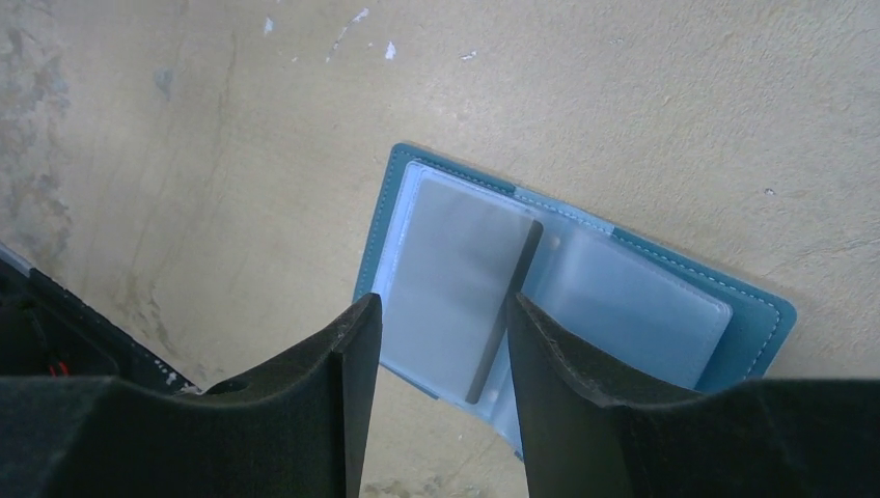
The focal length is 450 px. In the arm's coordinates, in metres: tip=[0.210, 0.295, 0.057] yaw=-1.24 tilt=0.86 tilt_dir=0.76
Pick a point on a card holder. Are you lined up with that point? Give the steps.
Card holder: pixel (474, 241)
Where the gripper would land if it went straight down: (487, 281)
Error right in the image ≈ -0.006 m
Error up in the image ≈ 0.016 m
Image right, in the arm's axes = (cos(yaw), sin(yaw)) = (cos(-1.24), sin(-1.24)) = (0.325, -0.946)
Image up, in the arm's axes = (-sin(yaw), cos(yaw)) = (0.946, 0.325)
Move = error right × image right + error up × image up = -0.006 × (0.325, -0.946) + 0.016 × (0.946, 0.325) = (0.013, 0.011) m
Goal = tip + move = (0.210, 0.295) + (0.013, 0.011) = (0.223, 0.306) m
Length of the move = √(0.013² + 0.011²) = 0.017 m
Lined up (within 0.02 m)? 0.017 < 0.02, so yes
